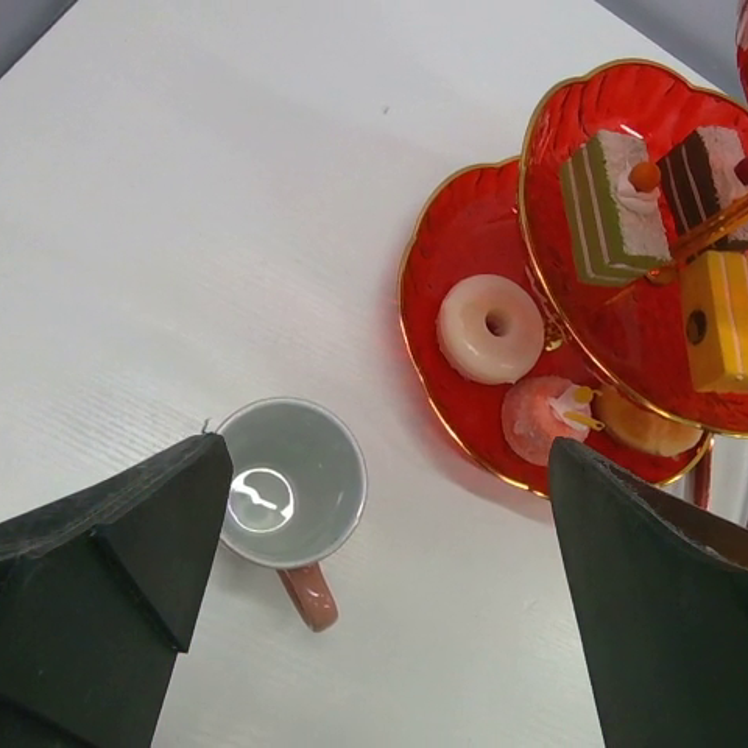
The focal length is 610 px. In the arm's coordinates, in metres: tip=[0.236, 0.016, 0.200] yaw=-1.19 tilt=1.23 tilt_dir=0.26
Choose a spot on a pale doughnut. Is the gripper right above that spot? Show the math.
Pale doughnut: pixel (491, 334)
Spot straight below the gripper: (279, 517)
Offset right in the image ≈ 0.113 m
Offset up in the image ≈ 0.110 m
Image right, in the arm's axes = (cos(yaw), sin(yaw)) = (cos(-1.19), sin(-1.19)) = (0.372, -0.928)
Image up, in the arm's axes = (-sin(yaw), cos(yaw)) = (0.928, 0.372)
Move = offset right × image right + offset up × image up = 0.113 × (0.372, -0.928) + 0.110 × (0.928, 0.372) = (0.144, -0.064) m
Target = tip + move = (0.236, 0.016) + (0.144, -0.064) = (0.380, -0.048) m
Length of the move = √(0.144² + (-0.064)²) = 0.158 m
Lined up (within 0.02 m)? 0.158 ≥ 0.02, so no
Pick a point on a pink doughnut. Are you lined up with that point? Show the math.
Pink doughnut: pixel (530, 421)
Spot straight below the gripper: (279, 517)
Offset right in the image ≈ 0.141 m
Offset up in the image ≈ 0.061 m
Image right, in the arm's axes = (cos(yaw), sin(yaw)) = (cos(-1.19), sin(-1.19)) = (0.372, -0.928)
Image up, in the arm's axes = (-sin(yaw), cos(yaw)) = (0.928, 0.372)
Move = offset right × image right + offset up × image up = 0.141 × (0.372, -0.928) + 0.061 × (0.928, 0.372) = (0.109, -0.108) m
Target = tip + move = (0.236, 0.016) + (0.109, -0.108) = (0.345, -0.092) m
Length of the move = √(0.109² + (-0.108)²) = 0.153 m
Lined up (within 0.02 m)? 0.153 ≥ 0.02, so no
